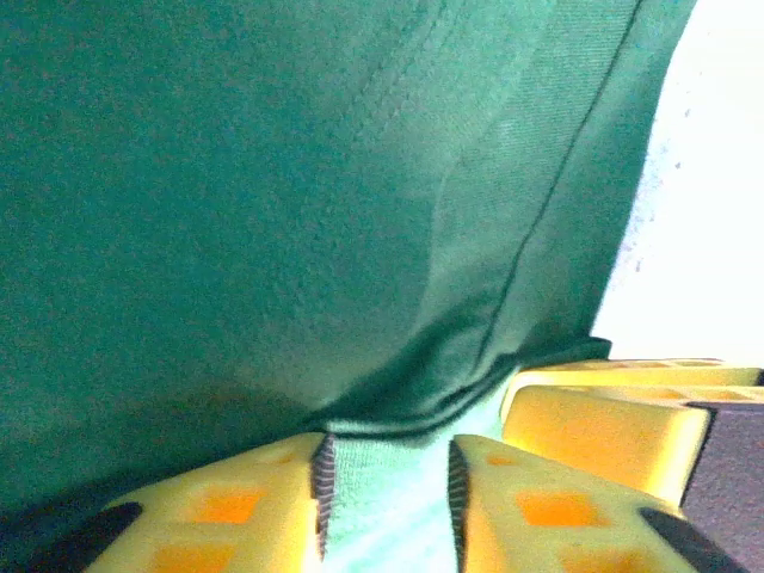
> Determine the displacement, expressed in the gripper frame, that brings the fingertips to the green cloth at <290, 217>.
2 centimeters left, then 5 centimeters up, then 1 centimeter forward
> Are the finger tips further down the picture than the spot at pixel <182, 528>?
no
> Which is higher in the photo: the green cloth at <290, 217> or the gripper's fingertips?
the green cloth at <290, 217>
